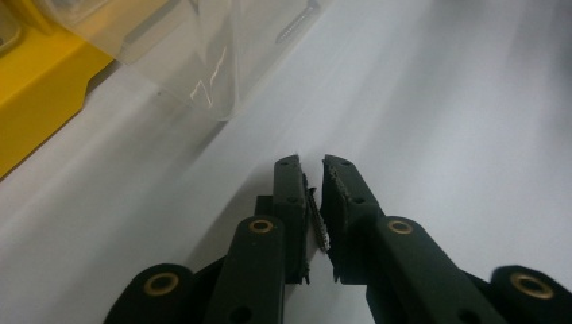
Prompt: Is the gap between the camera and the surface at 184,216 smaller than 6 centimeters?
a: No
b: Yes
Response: a

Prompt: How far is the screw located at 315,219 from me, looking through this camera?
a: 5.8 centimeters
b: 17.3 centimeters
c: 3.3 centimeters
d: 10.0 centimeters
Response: d

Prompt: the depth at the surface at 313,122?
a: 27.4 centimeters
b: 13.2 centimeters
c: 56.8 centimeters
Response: b

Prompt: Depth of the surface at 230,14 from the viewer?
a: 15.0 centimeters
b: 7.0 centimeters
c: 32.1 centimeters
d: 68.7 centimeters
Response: a

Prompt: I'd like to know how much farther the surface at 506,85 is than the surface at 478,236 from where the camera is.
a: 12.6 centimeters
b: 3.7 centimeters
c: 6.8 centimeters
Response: b

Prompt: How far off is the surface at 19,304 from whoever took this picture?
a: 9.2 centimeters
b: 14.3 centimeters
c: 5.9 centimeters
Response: a

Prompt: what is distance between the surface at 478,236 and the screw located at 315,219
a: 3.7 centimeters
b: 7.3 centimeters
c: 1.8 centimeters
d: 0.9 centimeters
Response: b

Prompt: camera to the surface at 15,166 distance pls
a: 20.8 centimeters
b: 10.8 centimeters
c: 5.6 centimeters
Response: b

